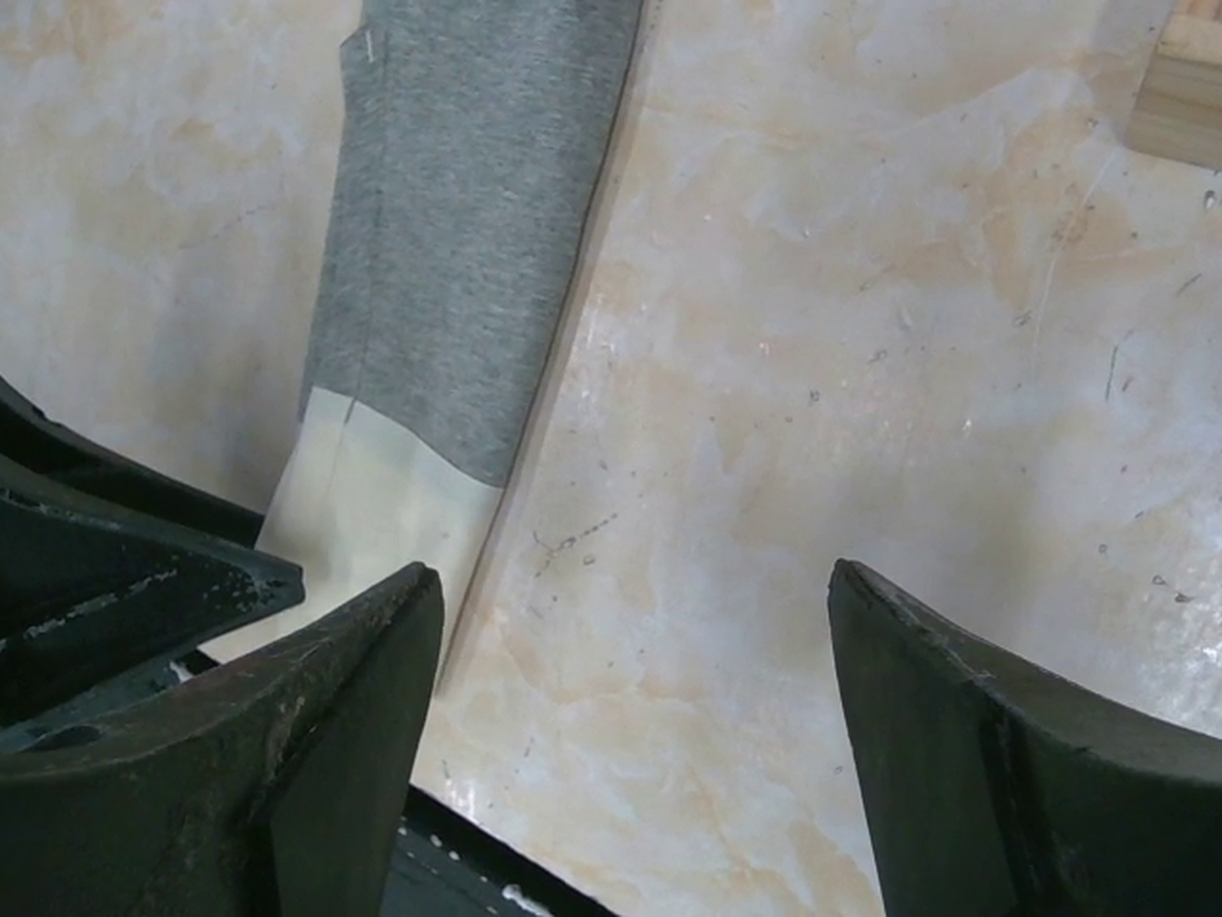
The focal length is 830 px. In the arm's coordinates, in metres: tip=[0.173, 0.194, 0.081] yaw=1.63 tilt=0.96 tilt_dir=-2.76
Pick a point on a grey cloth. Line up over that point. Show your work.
Grey cloth: at (480, 77)
Where the gripper would land: (753, 548)
Error right in the image: about -0.077 m
Error up in the image: about 0.132 m
Image right, in the arm's axes = (cos(yaw), sin(yaw)) = (cos(1.63), sin(1.63)) = (-0.059, 0.998)
Image up, in the arm's axes = (-sin(yaw), cos(yaw)) = (-0.998, -0.059)
Move = error right * image right + error up * image up = -0.077 * (-0.059, 0.998) + 0.132 * (-0.998, -0.059) = (-0.127, -0.085) m
Goal = tip + move = (0.173, 0.194) + (-0.127, -0.085) = (0.046, 0.109) m
Length of the move = sqrt((-0.127)^2 + (-0.085)^2) = 0.153 m
Lined up before the move (within 0.02 m)? 0.153 >= 0.02, so no
